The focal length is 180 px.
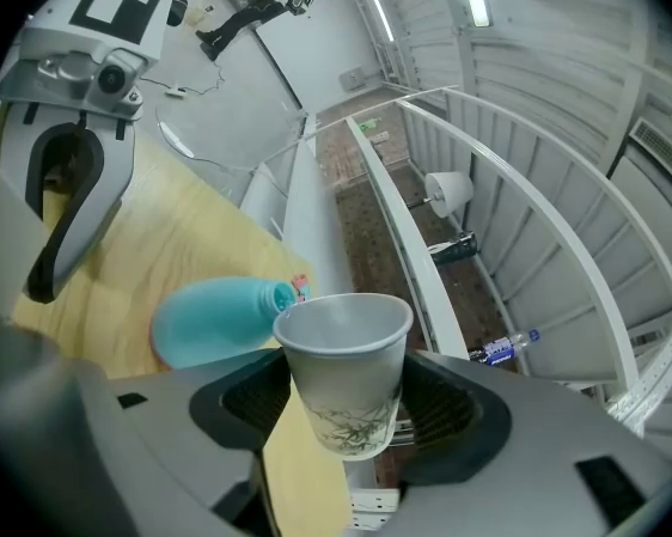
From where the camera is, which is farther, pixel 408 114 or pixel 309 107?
pixel 309 107

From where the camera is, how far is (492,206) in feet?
1.912

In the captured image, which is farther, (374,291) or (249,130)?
(249,130)

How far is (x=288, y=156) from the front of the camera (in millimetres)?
2490

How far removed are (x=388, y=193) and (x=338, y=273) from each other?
586mm

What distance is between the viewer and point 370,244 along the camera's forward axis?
1320mm

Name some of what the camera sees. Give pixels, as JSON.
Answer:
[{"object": "cup", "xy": [342, 365]}]

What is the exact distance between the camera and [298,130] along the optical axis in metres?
3.327

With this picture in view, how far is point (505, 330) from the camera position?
2.240 ft

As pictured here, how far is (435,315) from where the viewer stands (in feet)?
1.108

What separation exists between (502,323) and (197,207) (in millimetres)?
1219

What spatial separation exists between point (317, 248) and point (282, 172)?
180.3cm

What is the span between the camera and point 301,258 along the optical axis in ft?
1.470

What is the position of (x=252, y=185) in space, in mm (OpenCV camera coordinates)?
(-627, -609, 1217)

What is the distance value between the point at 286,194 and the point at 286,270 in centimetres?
154.8

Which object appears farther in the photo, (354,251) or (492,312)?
(354,251)

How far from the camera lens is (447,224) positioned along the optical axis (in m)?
1.109

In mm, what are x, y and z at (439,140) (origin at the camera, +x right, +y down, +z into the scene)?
(560, -702, 766)
